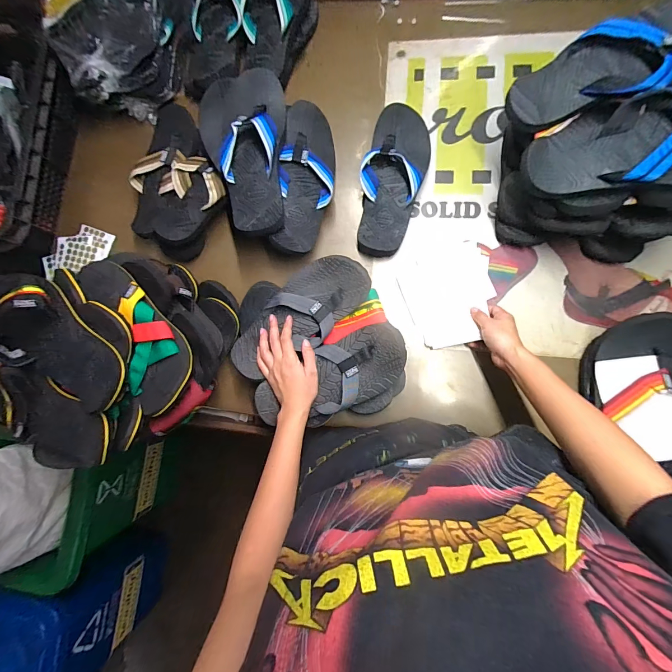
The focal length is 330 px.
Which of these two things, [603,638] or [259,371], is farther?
[259,371]

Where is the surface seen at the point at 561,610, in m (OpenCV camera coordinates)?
(0.105, 0.128, 0.154)

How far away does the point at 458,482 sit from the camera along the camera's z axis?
247mm

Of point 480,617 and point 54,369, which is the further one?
point 54,369

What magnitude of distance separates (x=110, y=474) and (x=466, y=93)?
130.7 centimetres

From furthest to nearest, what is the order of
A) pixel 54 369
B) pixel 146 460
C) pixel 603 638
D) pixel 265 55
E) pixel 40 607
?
pixel 146 460, pixel 40 607, pixel 265 55, pixel 54 369, pixel 603 638

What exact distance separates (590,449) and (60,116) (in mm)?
1112

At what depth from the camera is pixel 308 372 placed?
503 mm

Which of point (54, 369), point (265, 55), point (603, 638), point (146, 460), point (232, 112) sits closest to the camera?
point (603, 638)

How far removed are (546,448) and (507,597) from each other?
0.295 m

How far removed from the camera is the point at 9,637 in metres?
0.799

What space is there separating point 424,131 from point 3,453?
1133mm

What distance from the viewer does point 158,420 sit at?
481 mm

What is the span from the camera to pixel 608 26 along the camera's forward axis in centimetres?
42.6

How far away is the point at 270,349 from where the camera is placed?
1.723ft

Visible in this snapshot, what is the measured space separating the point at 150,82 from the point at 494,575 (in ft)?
2.957

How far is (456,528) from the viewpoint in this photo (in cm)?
21.4

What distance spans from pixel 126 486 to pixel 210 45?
1.197 m

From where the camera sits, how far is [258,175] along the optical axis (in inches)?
21.80

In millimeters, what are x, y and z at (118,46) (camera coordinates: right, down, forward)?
(-393, -523, 600)

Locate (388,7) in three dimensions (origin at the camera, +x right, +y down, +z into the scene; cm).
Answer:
(10.9, -68.2, 68.9)

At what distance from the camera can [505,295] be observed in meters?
0.581

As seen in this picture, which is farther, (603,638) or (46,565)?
(46,565)
